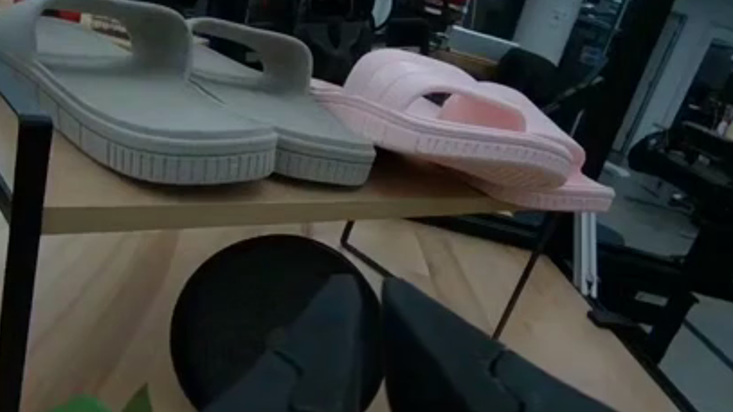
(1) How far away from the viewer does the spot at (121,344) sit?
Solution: 382 millimetres
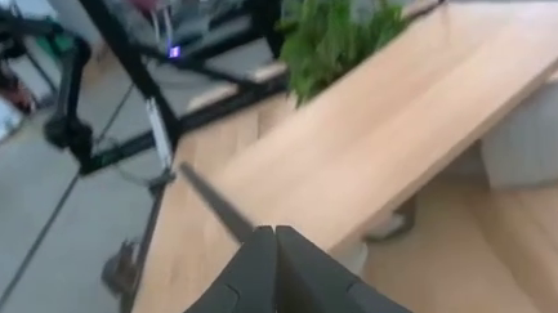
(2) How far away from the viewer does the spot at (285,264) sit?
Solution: 84 millimetres
